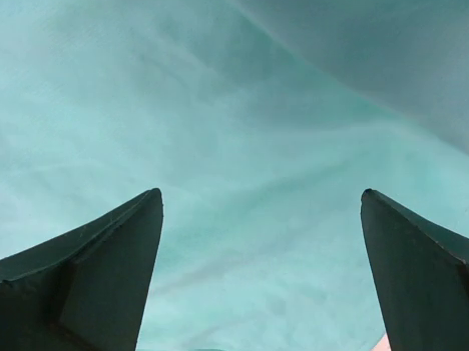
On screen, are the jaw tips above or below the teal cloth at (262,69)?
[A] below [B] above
[A] below

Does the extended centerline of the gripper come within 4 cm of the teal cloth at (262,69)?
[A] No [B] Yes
[B] Yes

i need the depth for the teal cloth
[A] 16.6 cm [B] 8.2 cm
[A] 16.6 cm

